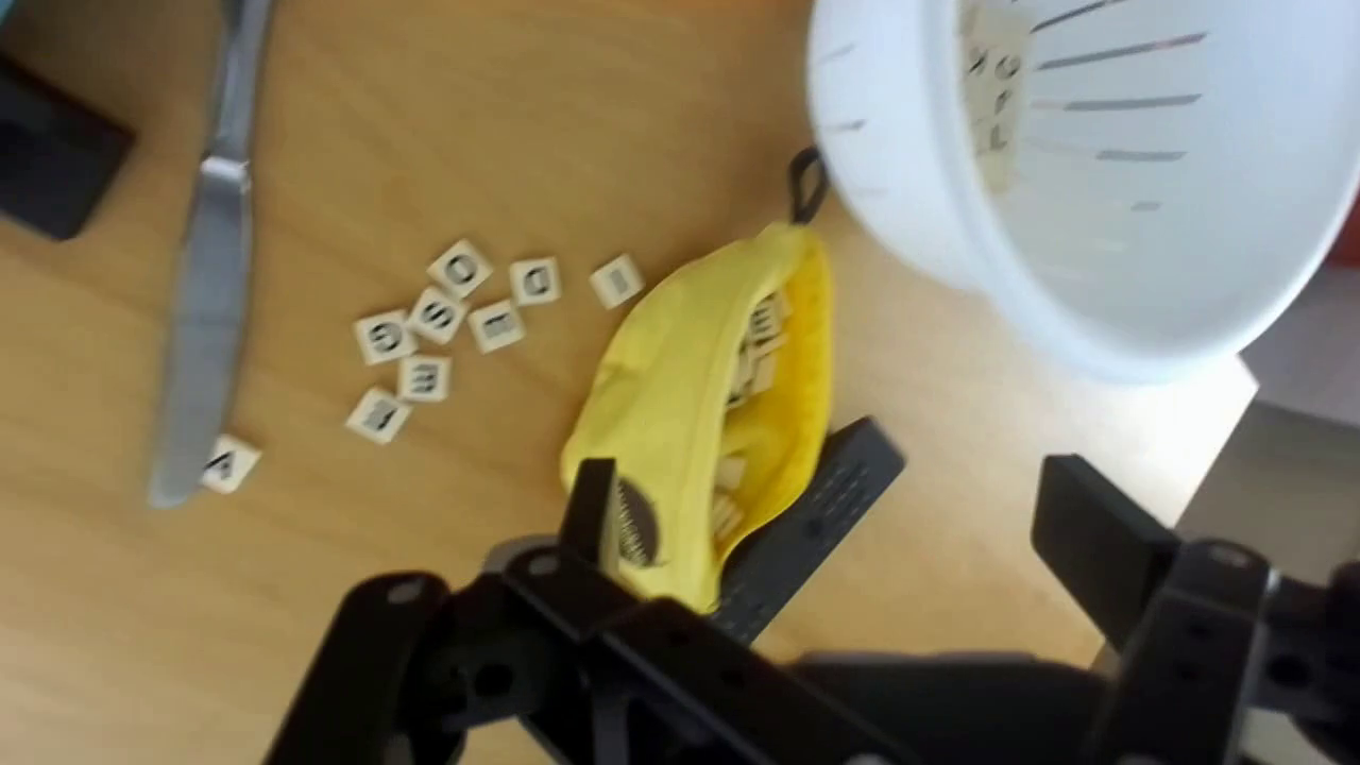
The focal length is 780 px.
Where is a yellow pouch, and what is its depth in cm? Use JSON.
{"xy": [659, 403], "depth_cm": 34.4}
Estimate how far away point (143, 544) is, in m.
0.297
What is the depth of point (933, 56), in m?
0.233
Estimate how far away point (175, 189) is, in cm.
27.9
